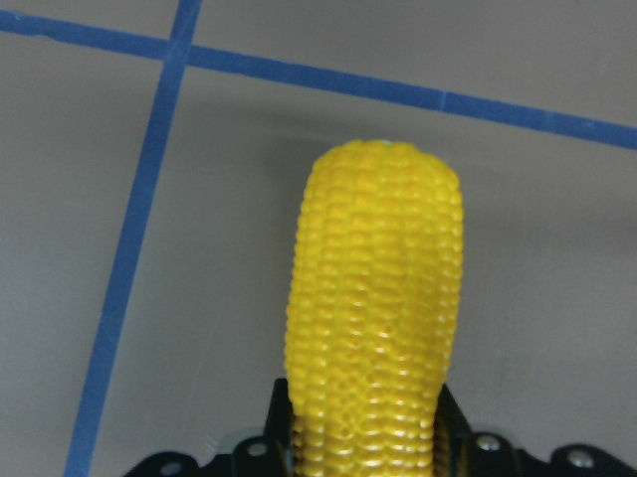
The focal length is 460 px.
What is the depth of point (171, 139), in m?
0.197
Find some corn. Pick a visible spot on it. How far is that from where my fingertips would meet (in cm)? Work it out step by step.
Where the fingertips would meet: at (356, 405), depth ≈ 16.0 cm
Corn: at (374, 293), depth ≈ 13.0 cm
Ahead = object depth - fingertip depth = 13.0 - 16.0 = -3.0 cm
Right of the fingertips ≈ 0.3 cm
Down from the fingertips ≈ -4.3 cm
Straight-line distance = sqrt(ahead^2 + right^2 + down^2) = sqrt((-3.0)^2 + 0.3^2 + (-4.3)^2) = 5.3 cm
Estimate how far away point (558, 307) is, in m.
0.189
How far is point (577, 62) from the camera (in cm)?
20.1
